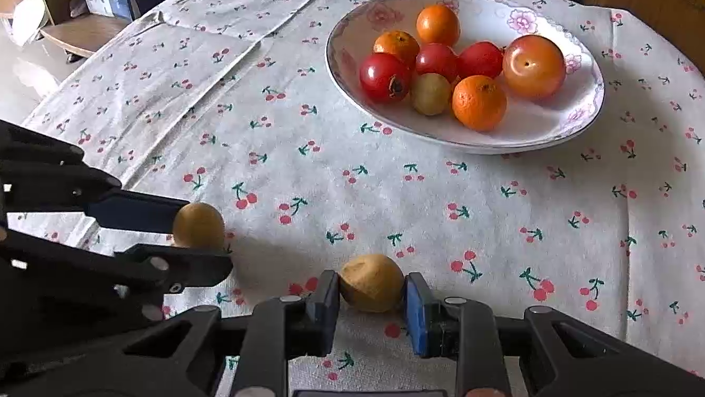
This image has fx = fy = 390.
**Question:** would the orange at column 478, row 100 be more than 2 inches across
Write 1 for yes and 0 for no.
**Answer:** 0

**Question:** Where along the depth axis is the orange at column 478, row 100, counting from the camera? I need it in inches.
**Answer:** 8.2 inches

